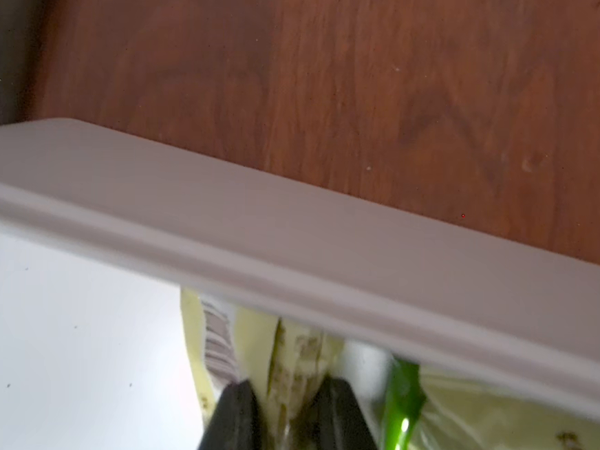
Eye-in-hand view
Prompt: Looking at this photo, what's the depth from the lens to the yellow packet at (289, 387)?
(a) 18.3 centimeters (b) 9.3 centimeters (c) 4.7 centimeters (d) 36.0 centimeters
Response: b

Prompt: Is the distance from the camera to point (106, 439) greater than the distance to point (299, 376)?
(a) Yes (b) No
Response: a

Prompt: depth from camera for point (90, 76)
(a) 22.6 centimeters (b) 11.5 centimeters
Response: b

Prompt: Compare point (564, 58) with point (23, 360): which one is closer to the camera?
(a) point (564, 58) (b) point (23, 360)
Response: a

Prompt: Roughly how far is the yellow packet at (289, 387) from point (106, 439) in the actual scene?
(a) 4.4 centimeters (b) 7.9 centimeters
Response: b

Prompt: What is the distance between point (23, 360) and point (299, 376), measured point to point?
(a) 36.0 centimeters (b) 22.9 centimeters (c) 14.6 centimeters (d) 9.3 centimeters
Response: d

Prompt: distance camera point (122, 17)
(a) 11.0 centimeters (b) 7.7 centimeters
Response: a

